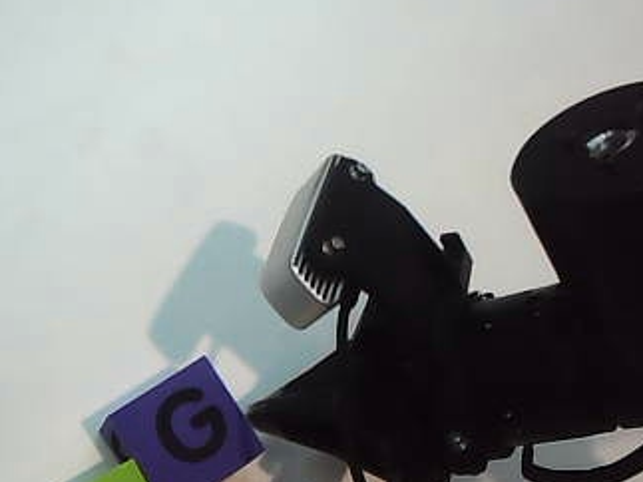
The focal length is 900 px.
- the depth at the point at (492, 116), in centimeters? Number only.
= 54.4
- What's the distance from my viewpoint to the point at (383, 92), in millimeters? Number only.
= 526
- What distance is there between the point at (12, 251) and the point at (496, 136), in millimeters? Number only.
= 282
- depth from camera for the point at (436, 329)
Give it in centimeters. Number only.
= 33.1
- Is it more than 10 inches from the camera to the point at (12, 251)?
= yes
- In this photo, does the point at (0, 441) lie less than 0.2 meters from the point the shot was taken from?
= no
